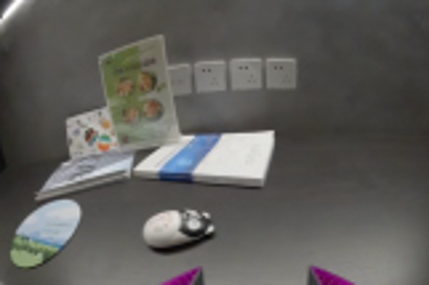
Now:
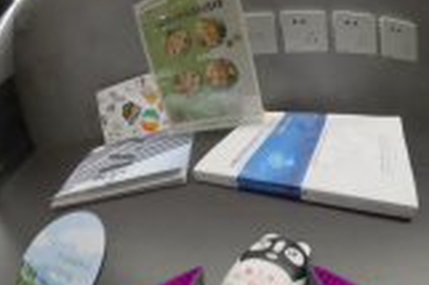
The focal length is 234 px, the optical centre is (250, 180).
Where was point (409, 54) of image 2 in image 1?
[289, 84]
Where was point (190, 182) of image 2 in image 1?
[132, 178]
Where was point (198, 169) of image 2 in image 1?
[136, 169]
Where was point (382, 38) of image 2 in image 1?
[267, 75]
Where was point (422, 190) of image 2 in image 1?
[277, 173]
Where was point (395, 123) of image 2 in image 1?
[269, 136]
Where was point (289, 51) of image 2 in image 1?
[199, 92]
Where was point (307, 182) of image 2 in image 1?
[196, 171]
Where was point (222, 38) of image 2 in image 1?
[154, 85]
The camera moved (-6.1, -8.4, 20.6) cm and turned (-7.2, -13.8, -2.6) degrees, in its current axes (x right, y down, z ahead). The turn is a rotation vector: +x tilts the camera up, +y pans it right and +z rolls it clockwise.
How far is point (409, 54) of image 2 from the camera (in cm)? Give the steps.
In image 1: (289, 84)
Lens distortion: too large to triangulate
Estimated depth: about 34.8 cm
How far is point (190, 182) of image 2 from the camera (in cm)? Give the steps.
In image 1: (132, 178)
Lens distortion: too large to triangulate
Estimated depth: about 34.8 cm
